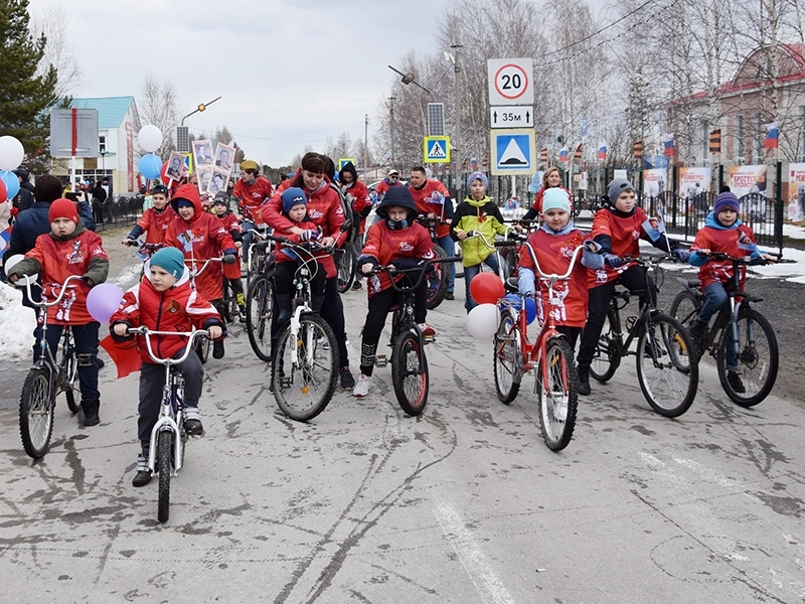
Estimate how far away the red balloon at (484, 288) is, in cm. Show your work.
Endpoints: (469, 288), (503, 288)
Actual size ≈ 29.0 cm
Apparent size = 503 − 469 = 34 px
Focal length ≈ 900 px
Distance = focal length × actual size ÷ apparent size = 900 × 29.0 ÷ 34 = 767.6 cm
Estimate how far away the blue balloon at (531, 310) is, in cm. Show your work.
Endpoints: (529, 296), (532, 323)
Actual size ≈ 21.1 cm
Apparent size = √((532 − 529)² + (323 − 296)²) = 27 px
Distance = focal length × actual size ÷ apparent size = 900 × 21.1 ÷ 27 = 703.3 cm
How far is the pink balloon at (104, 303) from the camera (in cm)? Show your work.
Endpoints: (114, 284), (92, 318)
Actual size ≈ 28.2 cm
Apparent size = √((114 − 92)² + (318 − 284)²) = 40 px
Distance = focal length × actual size ÷ apparent size = 900 × 28.2 ÷ 40 = 634.5 cm
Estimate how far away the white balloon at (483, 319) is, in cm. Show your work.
Endpoints: (483, 304), (483, 340)
Actual size ≈ 30.5 cm
Apparent size = 340 − 304 = 36 px
Distance = focal length × actual size ÷ apparent size = 900 × 30.5 ÷ 36 = 762.5 cm
